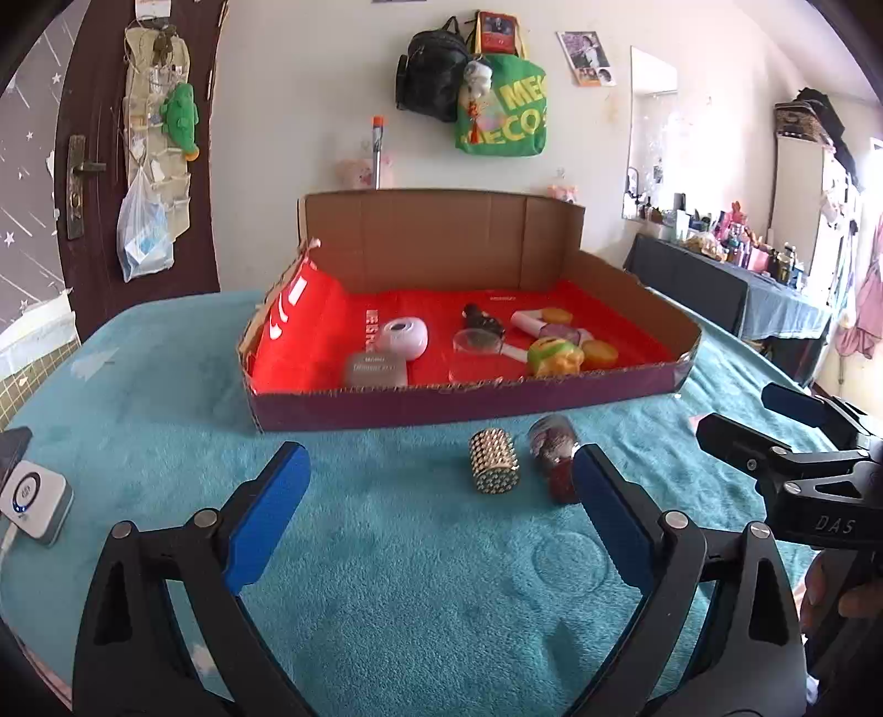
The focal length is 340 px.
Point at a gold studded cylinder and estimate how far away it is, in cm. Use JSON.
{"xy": [491, 449], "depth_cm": 18.0}
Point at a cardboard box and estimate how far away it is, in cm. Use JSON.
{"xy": [442, 240], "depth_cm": 41.8}
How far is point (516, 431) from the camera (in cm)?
22.6
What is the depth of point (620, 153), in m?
1.13
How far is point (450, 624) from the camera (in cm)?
11.1
